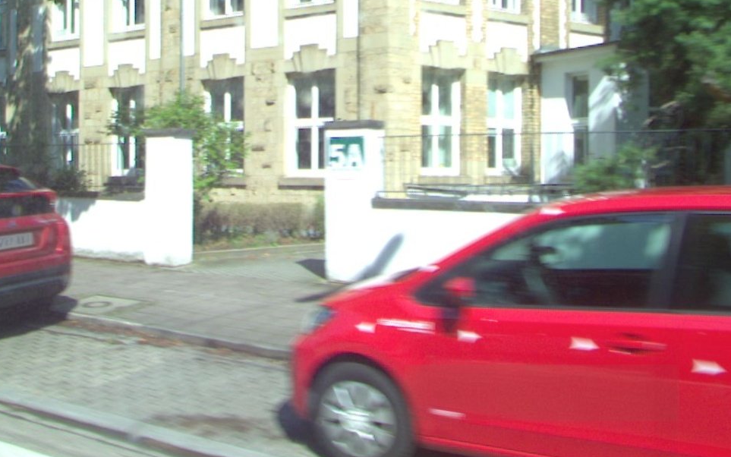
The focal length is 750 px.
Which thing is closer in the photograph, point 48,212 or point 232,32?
point 48,212

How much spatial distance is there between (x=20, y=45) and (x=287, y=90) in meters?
9.10

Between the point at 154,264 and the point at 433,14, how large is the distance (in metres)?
8.80

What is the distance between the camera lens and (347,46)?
52.1ft

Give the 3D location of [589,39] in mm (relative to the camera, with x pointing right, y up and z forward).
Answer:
(5478, 4560, 19332)

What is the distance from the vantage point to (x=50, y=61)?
1984 cm

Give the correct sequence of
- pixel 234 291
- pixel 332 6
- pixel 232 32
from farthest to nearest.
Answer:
pixel 232 32 > pixel 332 6 > pixel 234 291

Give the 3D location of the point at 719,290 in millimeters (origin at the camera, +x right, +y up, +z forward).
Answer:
(1482, -243, 3502)

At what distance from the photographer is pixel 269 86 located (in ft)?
55.0

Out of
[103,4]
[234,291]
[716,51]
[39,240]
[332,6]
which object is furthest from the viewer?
[103,4]

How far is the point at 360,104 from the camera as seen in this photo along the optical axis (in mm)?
15713

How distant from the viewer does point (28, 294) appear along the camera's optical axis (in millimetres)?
6604

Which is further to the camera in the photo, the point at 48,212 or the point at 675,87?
the point at 675,87

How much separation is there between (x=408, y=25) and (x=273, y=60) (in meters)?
3.16

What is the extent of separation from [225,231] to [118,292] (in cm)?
545

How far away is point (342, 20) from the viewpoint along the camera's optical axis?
1590cm

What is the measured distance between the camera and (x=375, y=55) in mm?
15543

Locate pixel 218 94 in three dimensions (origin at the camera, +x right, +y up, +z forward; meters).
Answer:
(-3.66, 3.21, 18.15)

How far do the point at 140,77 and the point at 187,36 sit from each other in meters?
1.75

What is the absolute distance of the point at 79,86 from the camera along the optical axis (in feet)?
63.5

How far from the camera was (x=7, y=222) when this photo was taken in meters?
6.39

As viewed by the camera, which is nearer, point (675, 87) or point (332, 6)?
point (675, 87)

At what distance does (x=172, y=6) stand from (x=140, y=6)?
8.52 ft
